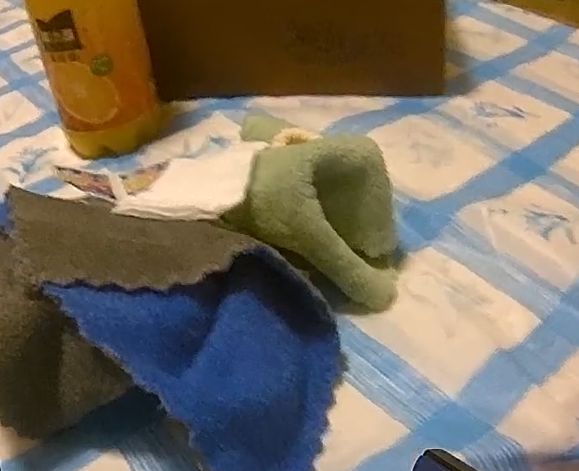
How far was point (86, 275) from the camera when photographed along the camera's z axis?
0.857 feet

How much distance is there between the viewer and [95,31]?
0.445 m

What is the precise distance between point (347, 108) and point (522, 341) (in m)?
0.274

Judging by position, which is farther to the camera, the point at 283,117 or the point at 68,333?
the point at 283,117

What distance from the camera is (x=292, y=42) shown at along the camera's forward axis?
0.517 metres

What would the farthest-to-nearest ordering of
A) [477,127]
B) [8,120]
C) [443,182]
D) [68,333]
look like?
1. [8,120]
2. [477,127]
3. [443,182]
4. [68,333]

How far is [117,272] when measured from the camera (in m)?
0.270

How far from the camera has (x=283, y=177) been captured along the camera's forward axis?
1.090 feet

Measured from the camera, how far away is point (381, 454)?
0.895ft

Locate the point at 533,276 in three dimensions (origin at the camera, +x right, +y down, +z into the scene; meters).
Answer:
(0.145, 0.021, 0.355)

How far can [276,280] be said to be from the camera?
298mm

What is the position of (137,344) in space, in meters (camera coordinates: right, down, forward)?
(-0.060, 0.043, 0.246)

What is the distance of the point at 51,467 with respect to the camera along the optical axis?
0.923ft

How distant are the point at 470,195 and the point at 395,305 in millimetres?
119

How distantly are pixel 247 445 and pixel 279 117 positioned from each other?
32.9cm

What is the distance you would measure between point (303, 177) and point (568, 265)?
0.170m

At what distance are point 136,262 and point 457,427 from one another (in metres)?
0.167

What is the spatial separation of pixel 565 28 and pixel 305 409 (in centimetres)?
56.0

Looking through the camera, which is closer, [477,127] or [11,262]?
[11,262]

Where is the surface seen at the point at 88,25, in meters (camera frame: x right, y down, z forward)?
(-0.145, -0.160, 0.440)

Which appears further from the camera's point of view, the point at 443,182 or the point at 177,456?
the point at 443,182

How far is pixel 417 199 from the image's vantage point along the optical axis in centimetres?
42.1

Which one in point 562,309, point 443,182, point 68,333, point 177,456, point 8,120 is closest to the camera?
point 68,333
